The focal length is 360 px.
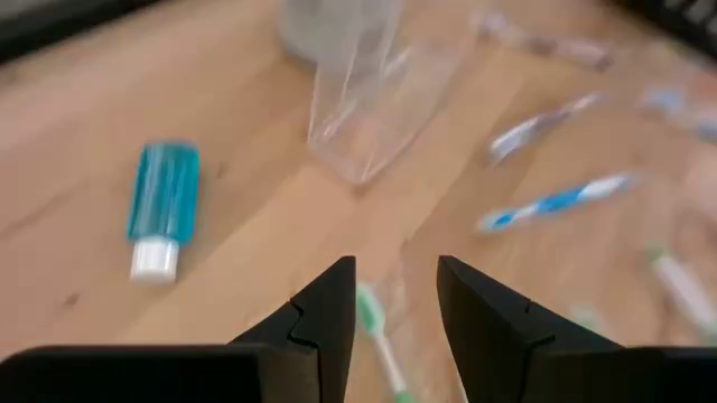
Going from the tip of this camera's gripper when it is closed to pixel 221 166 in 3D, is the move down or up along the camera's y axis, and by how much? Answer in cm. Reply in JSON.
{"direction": "up", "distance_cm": 4.6}

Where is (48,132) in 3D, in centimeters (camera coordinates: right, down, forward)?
(-21.0, -4.9, 24.0)

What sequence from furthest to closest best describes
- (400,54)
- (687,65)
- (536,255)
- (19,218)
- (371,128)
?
(687,65) > (400,54) > (371,128) > (536,255) > (19,218)

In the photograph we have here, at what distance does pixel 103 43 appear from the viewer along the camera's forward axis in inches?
11.27

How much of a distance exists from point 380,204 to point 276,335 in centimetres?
21.1

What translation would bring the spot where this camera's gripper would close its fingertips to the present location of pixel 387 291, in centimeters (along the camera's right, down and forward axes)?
(0.7, 3.8, 12.8)

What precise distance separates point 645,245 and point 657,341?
0.08 meters

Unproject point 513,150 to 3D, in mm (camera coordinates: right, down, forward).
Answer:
(138, -49, 327)

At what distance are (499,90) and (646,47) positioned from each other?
285 millimetres

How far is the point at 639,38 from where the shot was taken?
19.22 inches

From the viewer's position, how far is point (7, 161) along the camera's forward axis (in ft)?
0.74

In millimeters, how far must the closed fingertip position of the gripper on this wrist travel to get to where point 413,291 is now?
140

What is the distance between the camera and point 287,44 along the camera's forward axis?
0.32m

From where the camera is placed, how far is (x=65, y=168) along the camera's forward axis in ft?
0.76

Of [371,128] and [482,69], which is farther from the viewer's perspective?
[482,69]

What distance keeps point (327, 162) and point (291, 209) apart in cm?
4.9

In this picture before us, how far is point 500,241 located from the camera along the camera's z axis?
276 mm

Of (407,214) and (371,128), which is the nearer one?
(407,214)

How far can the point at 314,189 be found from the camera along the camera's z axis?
263mm

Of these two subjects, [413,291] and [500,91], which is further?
[500,91]

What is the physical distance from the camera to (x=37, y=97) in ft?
0.82

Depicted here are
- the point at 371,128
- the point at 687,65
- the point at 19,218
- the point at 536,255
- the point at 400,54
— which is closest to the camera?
the point at 19,218

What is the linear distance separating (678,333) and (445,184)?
206 millimetres

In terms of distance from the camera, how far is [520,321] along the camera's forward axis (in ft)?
0.21

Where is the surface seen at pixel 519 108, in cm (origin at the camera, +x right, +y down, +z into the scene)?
(15.7, -9.6, 35.9)

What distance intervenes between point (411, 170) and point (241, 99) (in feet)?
0.48

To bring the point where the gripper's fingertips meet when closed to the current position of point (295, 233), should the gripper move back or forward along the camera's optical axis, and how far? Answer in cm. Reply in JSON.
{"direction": "forward", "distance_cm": 13.4}
